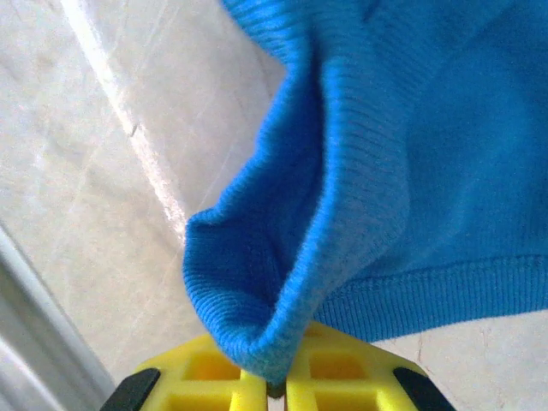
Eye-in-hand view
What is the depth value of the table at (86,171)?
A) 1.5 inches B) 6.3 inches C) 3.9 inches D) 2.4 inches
C) 3.9 inches
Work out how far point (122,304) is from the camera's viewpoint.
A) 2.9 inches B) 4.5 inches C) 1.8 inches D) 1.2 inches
B) 4.5 inches
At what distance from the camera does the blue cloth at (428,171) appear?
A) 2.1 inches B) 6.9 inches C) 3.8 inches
C) 3.8 inches
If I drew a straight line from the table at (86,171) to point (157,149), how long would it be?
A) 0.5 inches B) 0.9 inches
B) 0.9 inches
